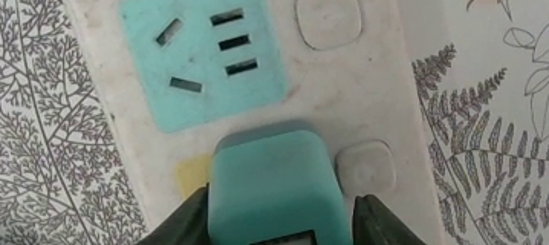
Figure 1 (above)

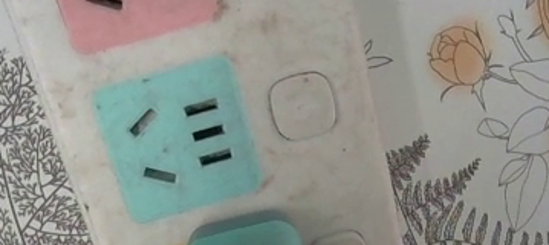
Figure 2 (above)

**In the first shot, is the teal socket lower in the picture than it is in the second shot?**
no

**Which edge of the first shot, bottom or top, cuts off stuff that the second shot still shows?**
top

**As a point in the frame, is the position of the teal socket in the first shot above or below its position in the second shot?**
above

